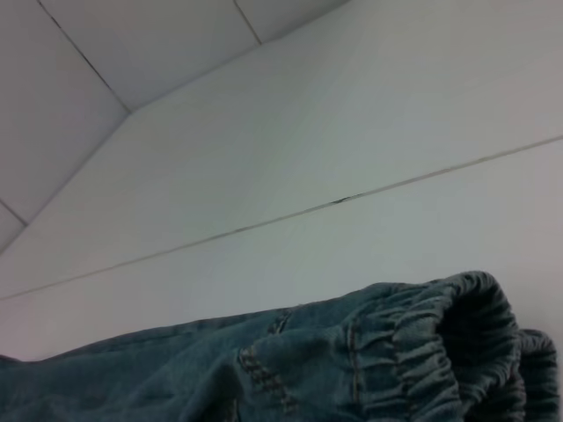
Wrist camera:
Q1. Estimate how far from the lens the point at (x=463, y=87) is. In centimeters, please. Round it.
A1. 47

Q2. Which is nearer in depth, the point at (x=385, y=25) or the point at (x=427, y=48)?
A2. point at (x=427, y=48)

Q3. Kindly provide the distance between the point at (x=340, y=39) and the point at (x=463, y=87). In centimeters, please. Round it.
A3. 35

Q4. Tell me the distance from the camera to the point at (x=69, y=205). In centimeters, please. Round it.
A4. 94

